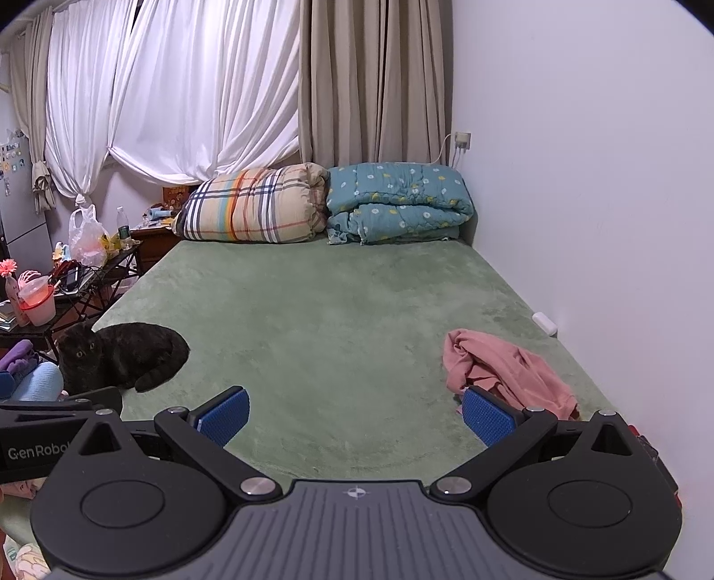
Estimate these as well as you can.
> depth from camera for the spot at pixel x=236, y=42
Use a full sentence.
Looking through the camera, the spot at pixel x=236, y=42 is about 1337 mm away.
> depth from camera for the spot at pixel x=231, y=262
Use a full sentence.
Looking through the camera, the spot at pixel x=231, y=262 is about 1211 mm away.
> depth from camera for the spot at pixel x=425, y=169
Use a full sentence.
Looking through the camera, the spot at pixel x=425, y=169 is about 1554 mm away.
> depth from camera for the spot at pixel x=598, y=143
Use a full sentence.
Looking through the camera, the spot at pixel x=598, y=143 is about 604 mm away.
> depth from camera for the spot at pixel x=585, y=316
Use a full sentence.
Looking through the camera, the spot at pixel x=585, y=316 is about 747 mm away.
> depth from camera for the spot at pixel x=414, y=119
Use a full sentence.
Looking through the camera, the spot at pixel x=414, y=119 is about 1646 mm away.
